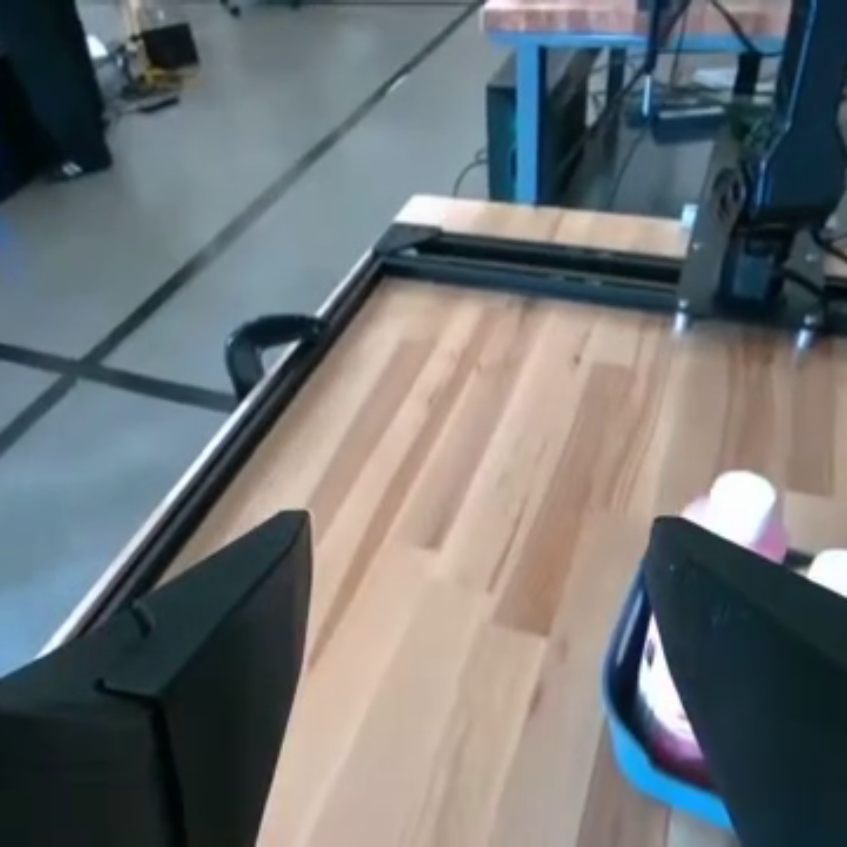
### The tray at (622,690): how far in front of the fingers, along the direction the hand points? Tell me briefly.
Around 9.1 inches to go.

### What's the left-right and up-down distance between where the gripper is pointing and the tray at (622,690)? Tell me briefly.
3.9 inches to the right and 8.2 inches down.

### Tell the distance of the fingers tips to the pink bottles at (739,511). Answer in a sentence.
The gap is 10.6 inches.

